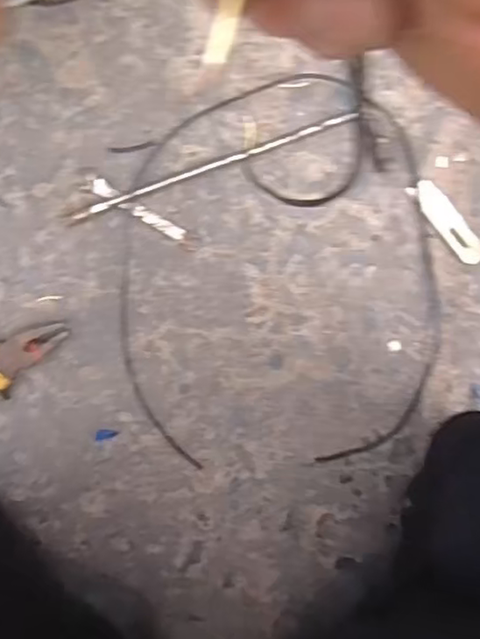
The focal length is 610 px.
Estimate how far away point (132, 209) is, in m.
0.52
